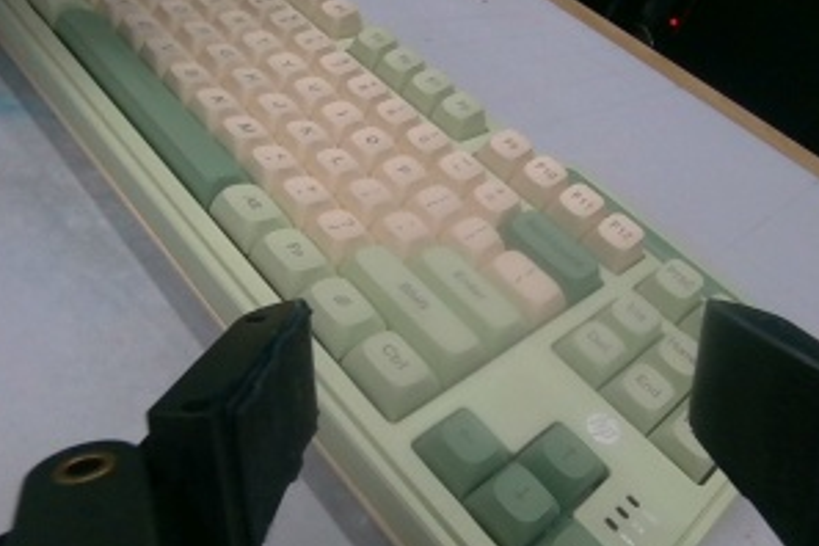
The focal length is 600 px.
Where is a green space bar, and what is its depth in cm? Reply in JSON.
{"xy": [197, 155], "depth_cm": 19.3}
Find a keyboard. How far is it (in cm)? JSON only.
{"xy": [321, 175], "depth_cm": 20.6}
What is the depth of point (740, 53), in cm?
164.6
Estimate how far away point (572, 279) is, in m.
0.196
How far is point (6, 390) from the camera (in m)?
0.154
